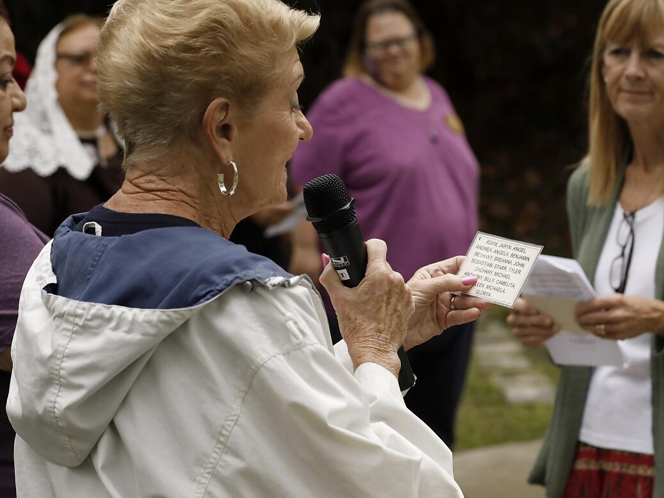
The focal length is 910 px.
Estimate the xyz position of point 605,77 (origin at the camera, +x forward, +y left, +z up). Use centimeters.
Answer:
(303, -92, 58)

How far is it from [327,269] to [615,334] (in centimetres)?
122

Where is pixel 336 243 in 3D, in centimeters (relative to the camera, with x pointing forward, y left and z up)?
(172, -1, 1)

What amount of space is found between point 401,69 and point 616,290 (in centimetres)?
224

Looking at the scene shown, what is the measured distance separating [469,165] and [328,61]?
22.6 feet

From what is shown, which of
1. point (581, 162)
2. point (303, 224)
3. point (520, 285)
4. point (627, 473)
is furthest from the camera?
point (303, 224)

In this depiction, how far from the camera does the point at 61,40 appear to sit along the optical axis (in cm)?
426

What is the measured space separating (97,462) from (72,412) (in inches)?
4.1

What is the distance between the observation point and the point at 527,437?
5.53 metres

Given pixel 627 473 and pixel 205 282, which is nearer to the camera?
pixel 205 282

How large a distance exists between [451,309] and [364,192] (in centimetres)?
245

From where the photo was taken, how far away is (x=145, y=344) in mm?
1424

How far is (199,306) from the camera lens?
1411 millimetres

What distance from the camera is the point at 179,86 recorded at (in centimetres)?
154

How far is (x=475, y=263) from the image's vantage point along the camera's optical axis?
2.02 m

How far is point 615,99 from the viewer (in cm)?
297

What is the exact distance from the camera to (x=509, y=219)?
37.4ft

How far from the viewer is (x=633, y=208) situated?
2894 millimetres

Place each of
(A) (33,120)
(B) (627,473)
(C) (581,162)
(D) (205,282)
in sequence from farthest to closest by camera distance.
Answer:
(A) (33,120), (C) (581,162), (B) (627,473), (D) (205,282)

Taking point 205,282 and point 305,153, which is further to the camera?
point 305,153

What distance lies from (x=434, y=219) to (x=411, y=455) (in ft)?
9.66

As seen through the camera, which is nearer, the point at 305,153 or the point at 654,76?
the point at 654,76

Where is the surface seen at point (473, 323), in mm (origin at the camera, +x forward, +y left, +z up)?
(5260, -825, -435)
